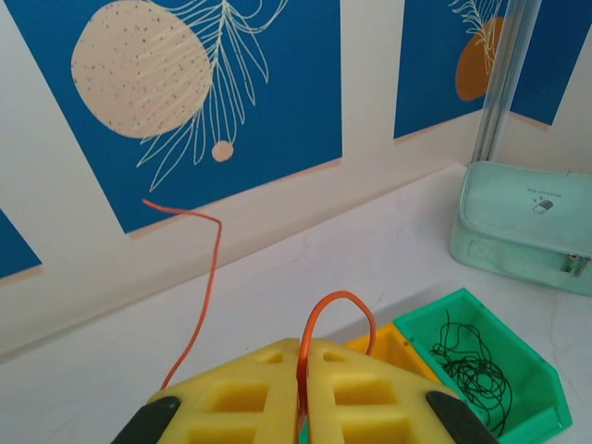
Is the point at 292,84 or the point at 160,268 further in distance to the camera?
the point at 160,268

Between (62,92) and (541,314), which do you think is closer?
(62,92)

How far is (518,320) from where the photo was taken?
54.5 centimetres

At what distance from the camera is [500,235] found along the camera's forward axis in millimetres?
564

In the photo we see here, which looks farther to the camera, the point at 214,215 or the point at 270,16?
the point at 214,215

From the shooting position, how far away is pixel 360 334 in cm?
55.3

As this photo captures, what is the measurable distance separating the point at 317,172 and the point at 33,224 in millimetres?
469

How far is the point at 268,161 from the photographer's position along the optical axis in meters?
0.64

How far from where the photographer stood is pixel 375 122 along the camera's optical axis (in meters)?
0.71

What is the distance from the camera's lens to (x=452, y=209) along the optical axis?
2.488 ft

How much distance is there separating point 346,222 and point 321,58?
12.71 inches

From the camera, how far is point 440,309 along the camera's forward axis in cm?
48.5

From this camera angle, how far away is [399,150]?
78.0 centimetres

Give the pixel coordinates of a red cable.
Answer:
(338, 294)

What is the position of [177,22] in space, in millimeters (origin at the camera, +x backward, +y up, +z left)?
(-464, 256, 154)

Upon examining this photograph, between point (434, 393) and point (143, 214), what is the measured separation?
591mm

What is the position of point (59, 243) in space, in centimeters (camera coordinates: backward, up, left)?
(-54.8, -3.4, 36.0)

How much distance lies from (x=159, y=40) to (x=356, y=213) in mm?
485
